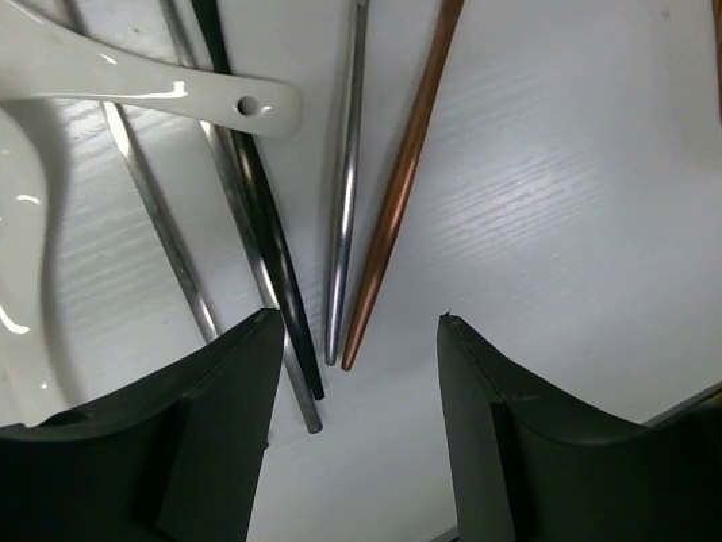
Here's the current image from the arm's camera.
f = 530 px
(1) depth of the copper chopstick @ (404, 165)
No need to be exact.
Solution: 19 cm
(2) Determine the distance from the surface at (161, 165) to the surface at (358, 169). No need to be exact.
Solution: 7 cm
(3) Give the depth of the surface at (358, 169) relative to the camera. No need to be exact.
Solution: 20 cm
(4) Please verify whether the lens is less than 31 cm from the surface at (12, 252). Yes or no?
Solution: yes
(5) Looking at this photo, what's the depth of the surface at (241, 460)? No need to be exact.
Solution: 11 cm
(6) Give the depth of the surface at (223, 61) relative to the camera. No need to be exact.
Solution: 17 cm
